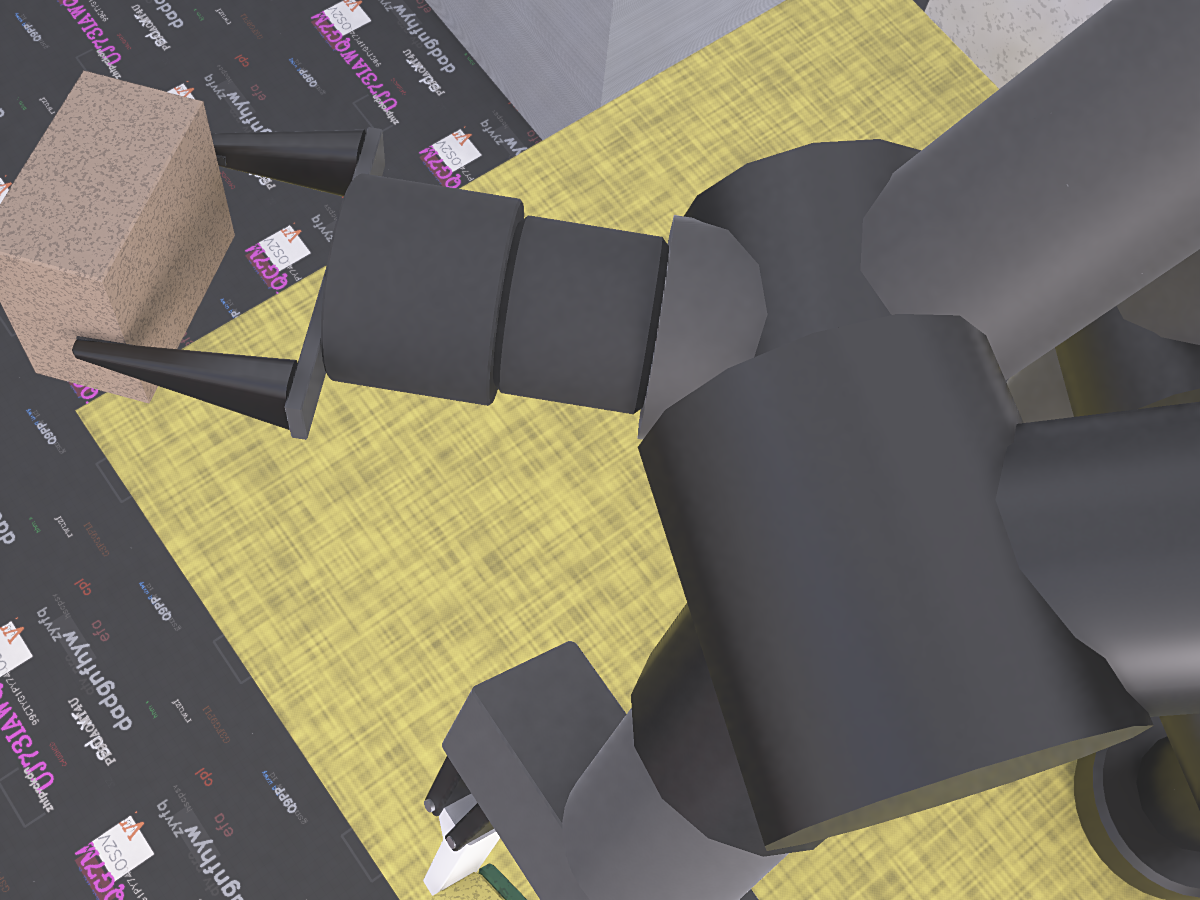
<question>For this image, determine the depth of the spot at pixel (141, 185). In centimeters, please.</question>
<answer>48.2 centimetres.</answer>
<question>Tell me how far into the scene the spot at pixel (1191, 783) sits, measured from the camera. In centimeters, please.</question>
<answer>68.9 centimetres.</answer>
<question>Is the camera more than 22 centimetres away from the box located at (112, 229)? True or false?</question>
<answer>True.</answer>
<question>How much distance separates the camera from the spot at pixel (296, 251) (centimeters)?</question>
<answer>192.8 centimetres.</answer>
